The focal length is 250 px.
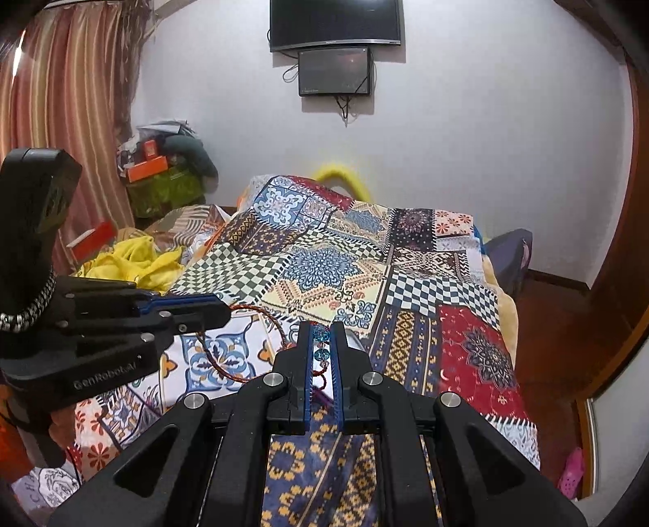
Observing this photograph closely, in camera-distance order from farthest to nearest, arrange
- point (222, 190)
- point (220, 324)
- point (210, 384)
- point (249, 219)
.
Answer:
point (222, 190)
point (249, 219)
point (210, 384)
point (220, 324)

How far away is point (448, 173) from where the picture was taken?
4.049ft

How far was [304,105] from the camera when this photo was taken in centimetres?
126.1

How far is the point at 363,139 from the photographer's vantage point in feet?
4.218

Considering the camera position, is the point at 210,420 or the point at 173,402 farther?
the point at 173,402

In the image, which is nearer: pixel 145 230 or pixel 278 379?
pixel 278 379

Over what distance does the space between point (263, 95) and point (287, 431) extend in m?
1.667

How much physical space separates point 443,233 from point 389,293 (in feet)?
1.304

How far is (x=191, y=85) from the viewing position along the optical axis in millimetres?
1307

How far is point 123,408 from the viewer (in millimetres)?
181

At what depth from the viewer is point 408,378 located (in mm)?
255

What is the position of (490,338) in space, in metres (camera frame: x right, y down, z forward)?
(0.270, 0.119, 0.332)

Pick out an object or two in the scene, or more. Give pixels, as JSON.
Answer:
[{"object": "blue beaded strand", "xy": [320, 345]}, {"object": "red cord", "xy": [279, 328]}]

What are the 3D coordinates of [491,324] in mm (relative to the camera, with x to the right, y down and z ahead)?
(307, 109, 381)

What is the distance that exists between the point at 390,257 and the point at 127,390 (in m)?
0.604

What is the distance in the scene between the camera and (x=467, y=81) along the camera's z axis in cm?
91.3

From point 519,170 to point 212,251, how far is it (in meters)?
1.561

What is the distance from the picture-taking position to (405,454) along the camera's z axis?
4.7cm
